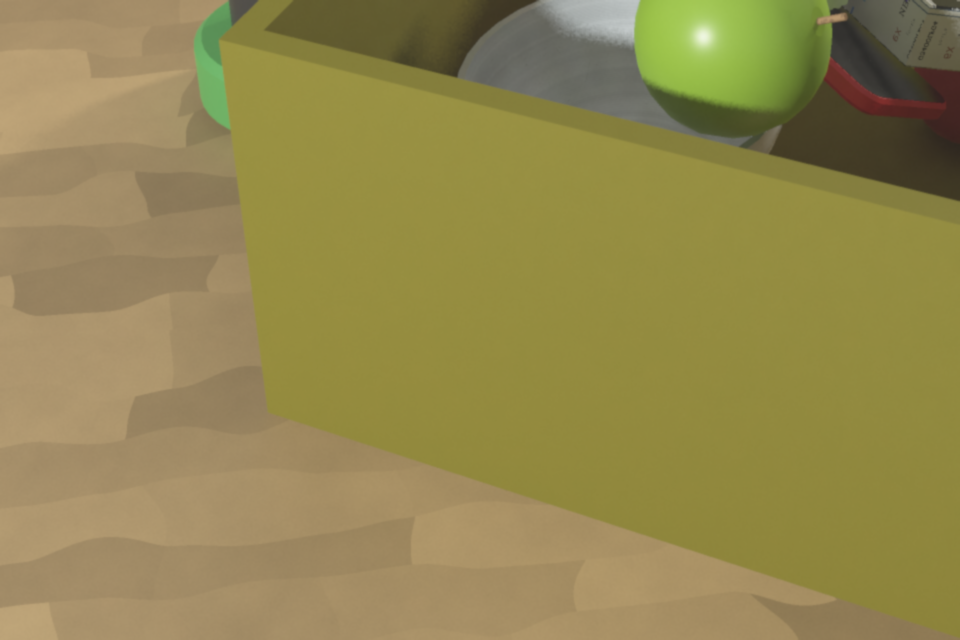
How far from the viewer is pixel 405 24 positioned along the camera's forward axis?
2.153 ft

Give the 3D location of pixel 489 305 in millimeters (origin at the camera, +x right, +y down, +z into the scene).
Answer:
(3, -5, 572)

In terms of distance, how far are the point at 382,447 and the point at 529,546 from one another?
0.073m

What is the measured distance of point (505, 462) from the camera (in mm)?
620

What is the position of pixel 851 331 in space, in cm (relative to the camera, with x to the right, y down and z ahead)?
(11.2, 0.3, 51.4)

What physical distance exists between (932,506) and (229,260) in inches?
12.81

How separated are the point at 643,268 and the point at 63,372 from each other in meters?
0.265

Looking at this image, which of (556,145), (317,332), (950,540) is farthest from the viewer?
(317,332)

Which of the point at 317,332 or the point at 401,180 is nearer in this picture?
the point at 401,180

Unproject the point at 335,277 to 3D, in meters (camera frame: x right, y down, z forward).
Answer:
(-0.051, -0.015, 0.596)

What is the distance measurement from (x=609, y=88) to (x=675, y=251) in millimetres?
192

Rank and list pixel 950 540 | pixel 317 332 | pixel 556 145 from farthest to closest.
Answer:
pixel 317 332
pixel 950 540
pixel 556 145

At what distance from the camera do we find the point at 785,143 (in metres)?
0.785

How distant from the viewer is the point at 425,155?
542 millimetres

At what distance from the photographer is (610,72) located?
0.700 m

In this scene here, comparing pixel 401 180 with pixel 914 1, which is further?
pixel 914 1

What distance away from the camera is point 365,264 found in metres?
0.585

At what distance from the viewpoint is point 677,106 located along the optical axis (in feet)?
1.927

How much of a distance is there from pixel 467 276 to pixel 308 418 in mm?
117

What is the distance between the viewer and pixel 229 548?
61.0cm

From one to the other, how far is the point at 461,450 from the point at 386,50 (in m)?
0.155

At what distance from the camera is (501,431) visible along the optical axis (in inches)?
24.03

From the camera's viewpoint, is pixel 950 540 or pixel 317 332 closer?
pixel 950 540
